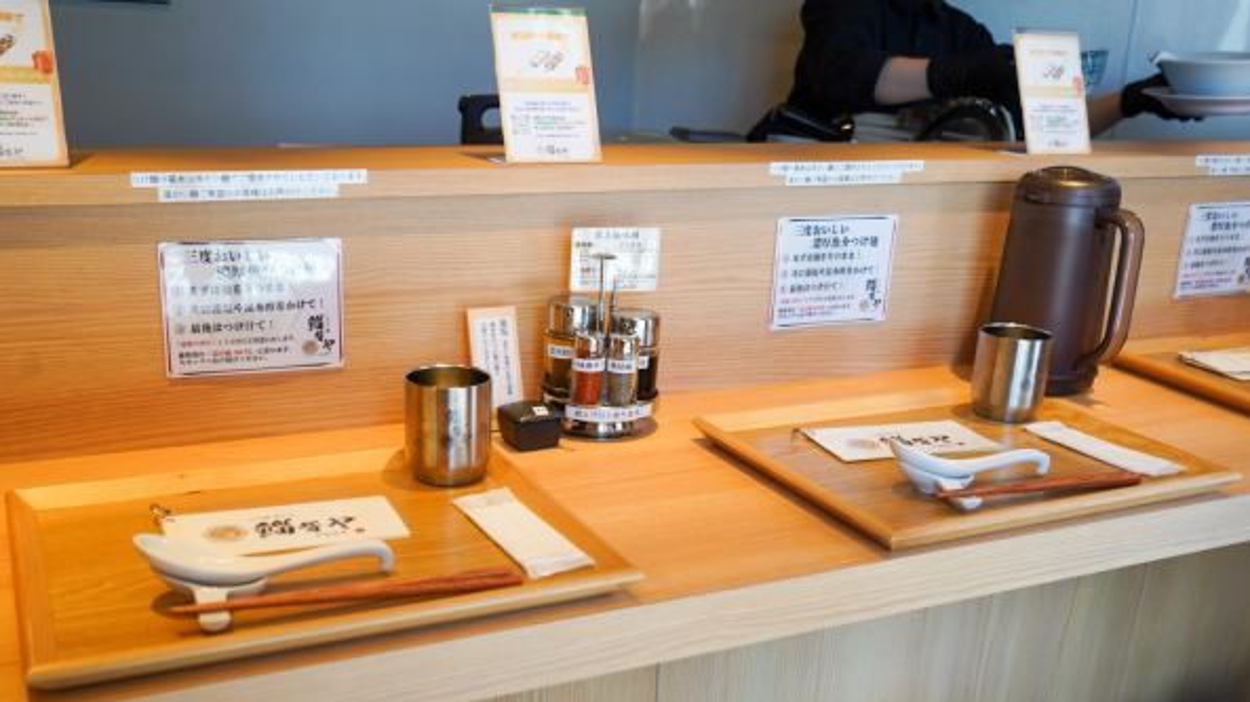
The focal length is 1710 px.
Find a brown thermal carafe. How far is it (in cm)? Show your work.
Location: (1069, 270)
Edge pixels: (1065, 167), (1076, 391)
Size in pixels = √((1076 - 1065)² + (391 - 167)²) = 224 px
Real size ≈ 20.8 cm
Depth = focal length · real size / size in pixels = 1710 · 20.8 / 224 = 158.8 cm
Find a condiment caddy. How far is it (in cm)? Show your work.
Location: (601, 361)
Edge pixels: (597, 258), (610, 437)
Size in pixels = √((610 - 597)² + (437 - 258)²) = 179 px
Real size ≈ 15.3 cm
Depth = focal length · real size / size in pixels = 1710 · 15.3 / 179 = 146.2 cm
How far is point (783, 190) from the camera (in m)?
1.572
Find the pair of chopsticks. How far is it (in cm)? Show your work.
Location: (369, 593)
Edge pixels: (171, 610), (521, 576)
Size in pixels = √((521 - 171)² + (610 - 576)²) = 352 px
Real size ≈ 23.7 cm
Depth = focal length · real size / size in pixels = 1710 · 23.7 / 352 = 115.1 cm
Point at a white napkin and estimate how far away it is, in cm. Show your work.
Location: (1103, 450)
Edge pixels: (1027, 426), (1181, 471)
Size in pixels = √((1181 - 1027)² + (471 - 426)²) = 160 px
Real size ≈ 13.5 cm
Depth = focal length · real size / size in pixels = 1710 · 13.5 / 160 = 144.3 cm
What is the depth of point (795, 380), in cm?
166.6
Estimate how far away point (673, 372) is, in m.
1.599
